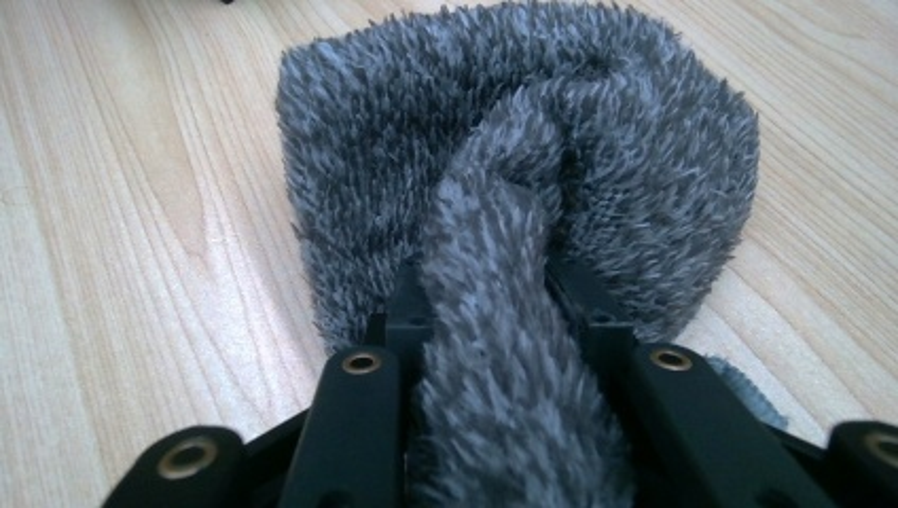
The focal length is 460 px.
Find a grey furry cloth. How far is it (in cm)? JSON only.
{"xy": [507, 130], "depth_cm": 8.8}
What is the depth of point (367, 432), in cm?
5.5
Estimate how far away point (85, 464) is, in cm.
11.1
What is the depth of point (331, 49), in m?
0.10
